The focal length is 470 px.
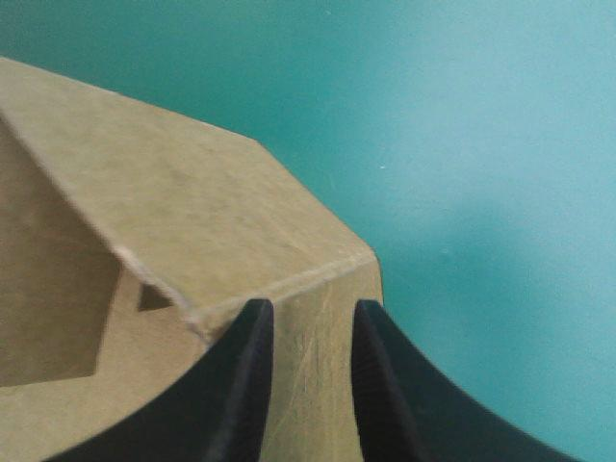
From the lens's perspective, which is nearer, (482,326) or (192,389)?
(192,389)

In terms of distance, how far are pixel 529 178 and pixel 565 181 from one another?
1.6 cm

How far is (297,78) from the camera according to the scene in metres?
0.289

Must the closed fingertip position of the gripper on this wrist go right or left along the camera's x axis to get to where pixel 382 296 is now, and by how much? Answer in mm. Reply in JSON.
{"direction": "right", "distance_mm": 42}

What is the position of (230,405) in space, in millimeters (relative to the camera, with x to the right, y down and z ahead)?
(-12, 30, 73)

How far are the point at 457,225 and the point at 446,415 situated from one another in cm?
19.7

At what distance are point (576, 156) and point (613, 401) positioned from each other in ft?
0.399

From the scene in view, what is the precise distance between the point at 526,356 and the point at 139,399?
0.229 m

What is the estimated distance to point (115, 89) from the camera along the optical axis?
33.1cm

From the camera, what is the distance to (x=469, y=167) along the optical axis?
257 millimetres

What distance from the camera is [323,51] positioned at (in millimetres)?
284

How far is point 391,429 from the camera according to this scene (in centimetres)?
7.6

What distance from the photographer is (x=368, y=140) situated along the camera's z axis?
0.901ft

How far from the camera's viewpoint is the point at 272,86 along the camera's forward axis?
0.294 meters

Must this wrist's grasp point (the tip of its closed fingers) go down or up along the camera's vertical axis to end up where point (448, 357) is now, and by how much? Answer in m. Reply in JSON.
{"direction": "down", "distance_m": 0.049}

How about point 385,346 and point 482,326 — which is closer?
point 385,346

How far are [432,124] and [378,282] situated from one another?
3.64 inches

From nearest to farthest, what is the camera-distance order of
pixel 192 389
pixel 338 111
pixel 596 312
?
pixel 192 389
pixel 596 312
pixel 338 111

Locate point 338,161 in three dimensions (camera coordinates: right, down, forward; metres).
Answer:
(0.019, -0.028, 0.280)

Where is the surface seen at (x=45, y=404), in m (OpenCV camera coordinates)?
(-0.177, 0.133, 0.325)

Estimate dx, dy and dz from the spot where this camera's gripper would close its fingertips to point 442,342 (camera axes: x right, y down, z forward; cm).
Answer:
(7.2, 4.1, 13.8)

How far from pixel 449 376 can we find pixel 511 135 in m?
0.133

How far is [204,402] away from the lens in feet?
0.243

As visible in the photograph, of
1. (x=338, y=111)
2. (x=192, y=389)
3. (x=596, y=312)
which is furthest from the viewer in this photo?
(x=338, y=111)

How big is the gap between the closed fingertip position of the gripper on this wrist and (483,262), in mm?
161

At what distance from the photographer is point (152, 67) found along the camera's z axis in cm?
32.2

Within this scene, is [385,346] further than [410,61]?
No
